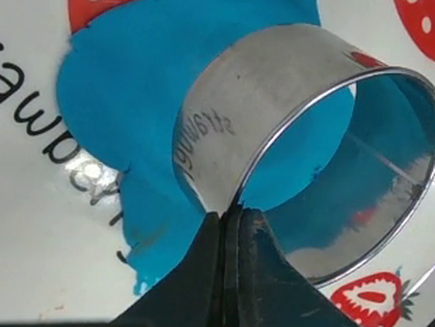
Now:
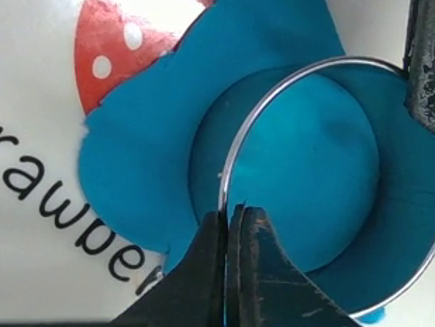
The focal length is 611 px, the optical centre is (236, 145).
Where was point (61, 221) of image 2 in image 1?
[32, 129]
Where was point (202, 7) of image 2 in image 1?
out of view
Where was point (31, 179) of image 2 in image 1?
[10, 86]
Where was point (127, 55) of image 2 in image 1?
out of view
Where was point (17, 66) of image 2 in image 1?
out of view
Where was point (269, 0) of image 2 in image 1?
out of view
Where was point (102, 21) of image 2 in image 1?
out of view
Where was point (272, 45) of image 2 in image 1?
out of view
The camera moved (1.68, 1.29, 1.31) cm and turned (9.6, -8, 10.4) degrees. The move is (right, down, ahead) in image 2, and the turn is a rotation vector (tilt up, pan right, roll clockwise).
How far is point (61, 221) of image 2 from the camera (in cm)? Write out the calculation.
Same point in image 1: (32, 129)
Lens distortion: small
Corrected for the turn = (32, 129) rotated by (-9.6, 8, -10.4) degrees = (130, 259)
Disparity in x = 130 - 61 = 69 px
Pixels from centre = 130 - 236 = -106 px
Depth = (focal length · move right - pixels from centre · move ahead) / disparity = (611 · 1.68 - (-106) · 1.31) / 69 = (1026.48 - (-138.86)) / 69 = 1165.34 / 69 = 16.9 cm
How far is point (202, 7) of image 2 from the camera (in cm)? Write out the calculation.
Same point in image 1: out of view, so can't triangulate
Estimated depth ≈ 17.7 cm
